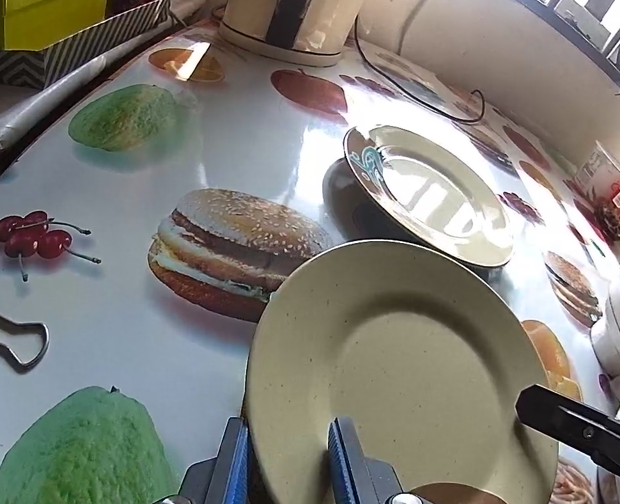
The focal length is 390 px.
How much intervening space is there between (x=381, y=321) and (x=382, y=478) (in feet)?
0.270

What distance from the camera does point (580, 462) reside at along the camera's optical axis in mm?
188

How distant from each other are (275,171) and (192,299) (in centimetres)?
11.3

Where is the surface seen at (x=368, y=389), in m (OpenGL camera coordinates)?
(0.022, -0.051, -0.139)

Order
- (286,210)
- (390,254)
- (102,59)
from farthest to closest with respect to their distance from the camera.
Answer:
(102,59)
(286,210)
(390,254)

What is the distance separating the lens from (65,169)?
0.196 m

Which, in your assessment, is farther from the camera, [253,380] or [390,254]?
[390,254]

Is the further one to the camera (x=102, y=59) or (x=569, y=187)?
(x=569, y=187)

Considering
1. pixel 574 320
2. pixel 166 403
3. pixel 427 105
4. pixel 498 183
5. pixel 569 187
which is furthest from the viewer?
pixel 569 187

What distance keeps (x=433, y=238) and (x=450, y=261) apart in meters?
0.056

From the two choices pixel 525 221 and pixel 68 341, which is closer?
pixel 68 341

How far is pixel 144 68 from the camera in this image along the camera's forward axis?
29.4 cm

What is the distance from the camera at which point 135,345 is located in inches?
5.81

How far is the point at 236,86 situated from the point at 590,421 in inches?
13.12

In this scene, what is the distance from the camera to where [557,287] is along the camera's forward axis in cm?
30.0

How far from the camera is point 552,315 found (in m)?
0.270

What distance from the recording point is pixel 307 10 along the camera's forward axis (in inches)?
13.64

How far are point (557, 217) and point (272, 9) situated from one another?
38.6 centimetres

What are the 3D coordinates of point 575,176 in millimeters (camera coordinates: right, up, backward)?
(460, 155, -566)

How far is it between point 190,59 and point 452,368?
335mm

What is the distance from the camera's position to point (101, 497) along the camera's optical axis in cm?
10.4

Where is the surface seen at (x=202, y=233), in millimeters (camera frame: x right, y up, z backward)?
(-55, 11, -198)

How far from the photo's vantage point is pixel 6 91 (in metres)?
0.236
